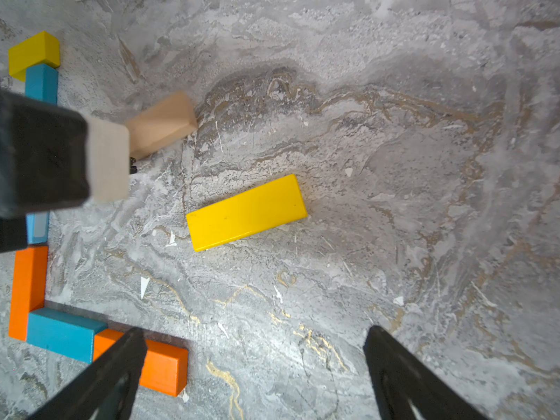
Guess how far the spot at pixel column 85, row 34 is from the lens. Close to 23.4 centimeters.
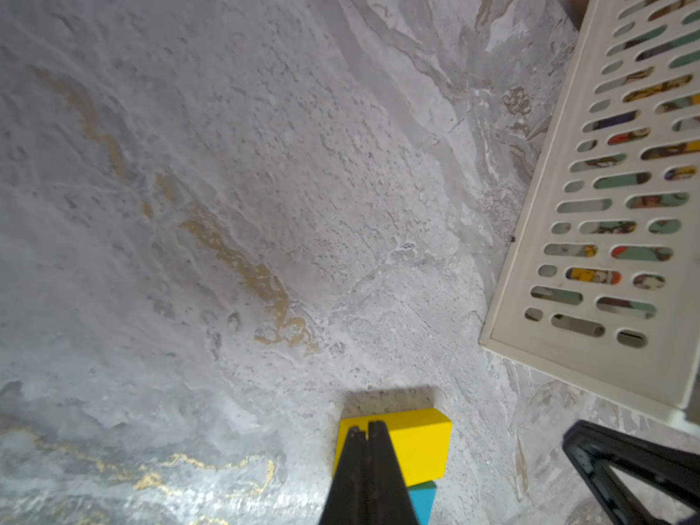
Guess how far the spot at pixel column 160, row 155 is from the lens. Close to 10.7 centimeters.
